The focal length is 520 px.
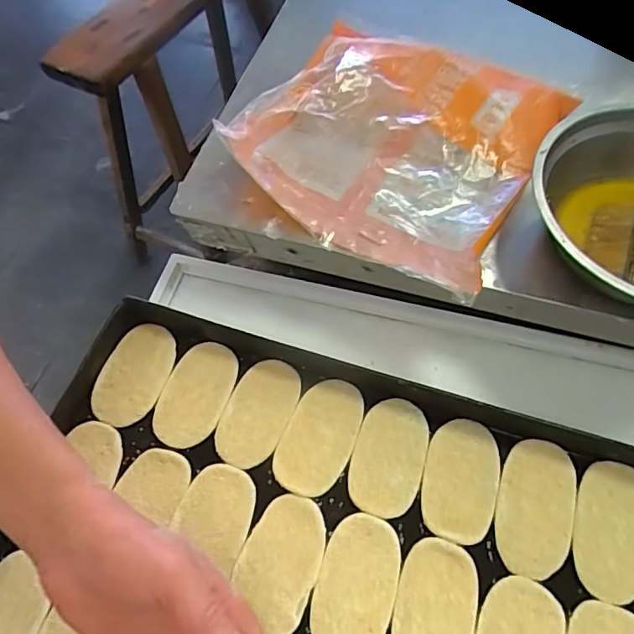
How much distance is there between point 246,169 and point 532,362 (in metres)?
0.330

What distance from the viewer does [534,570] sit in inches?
16.09

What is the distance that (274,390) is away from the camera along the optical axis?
49.0 centimetres

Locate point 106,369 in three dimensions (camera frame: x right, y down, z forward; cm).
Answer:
(-20.1, 5.0, 49.6)

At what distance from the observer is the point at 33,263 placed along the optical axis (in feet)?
5.618

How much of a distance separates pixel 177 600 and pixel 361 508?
188mm

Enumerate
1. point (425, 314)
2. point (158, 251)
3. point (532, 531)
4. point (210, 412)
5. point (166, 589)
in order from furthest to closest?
point (158, 251), point (425, 314), point (210, 412), point (532, 531), point (166, 589)

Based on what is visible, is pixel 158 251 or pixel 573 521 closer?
pixel 573 521

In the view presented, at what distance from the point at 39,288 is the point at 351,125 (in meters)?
1.557

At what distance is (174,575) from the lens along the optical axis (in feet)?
0.932

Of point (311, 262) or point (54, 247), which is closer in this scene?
point (311, 262)

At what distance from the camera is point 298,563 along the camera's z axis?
1.344 feet

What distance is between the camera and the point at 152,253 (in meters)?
1.536

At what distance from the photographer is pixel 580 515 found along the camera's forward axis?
16.73 inches

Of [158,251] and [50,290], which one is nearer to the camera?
[158,251]

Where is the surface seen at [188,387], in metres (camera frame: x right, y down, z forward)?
(-0.122, 0.066, 0.492)

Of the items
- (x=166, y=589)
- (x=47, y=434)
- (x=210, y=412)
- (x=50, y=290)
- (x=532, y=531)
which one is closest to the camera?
(x=166, y=589)

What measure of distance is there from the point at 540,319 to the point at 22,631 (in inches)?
19.60

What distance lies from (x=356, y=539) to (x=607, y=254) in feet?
1.058

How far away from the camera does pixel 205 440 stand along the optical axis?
46.3 centimetres

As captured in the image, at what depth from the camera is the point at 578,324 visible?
1.543ft

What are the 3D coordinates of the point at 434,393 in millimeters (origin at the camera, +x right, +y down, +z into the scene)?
(104, 68, 460)

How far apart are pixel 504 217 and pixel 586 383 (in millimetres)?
175
